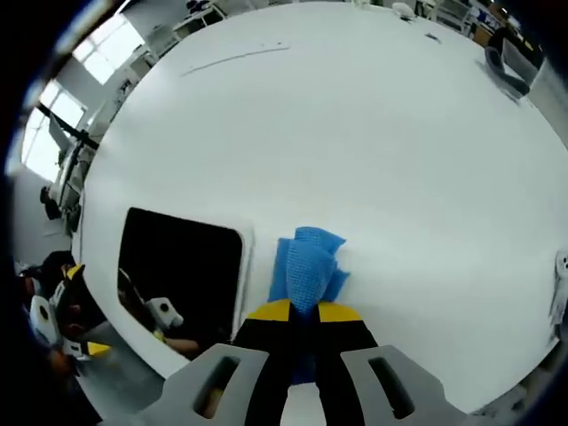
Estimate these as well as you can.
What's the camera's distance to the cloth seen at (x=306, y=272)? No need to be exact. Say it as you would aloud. Four inches
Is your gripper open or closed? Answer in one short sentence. It is closed, or nearly so, with its yellow tips close together.
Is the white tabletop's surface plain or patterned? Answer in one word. Plain
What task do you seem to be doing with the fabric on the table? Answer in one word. Folding
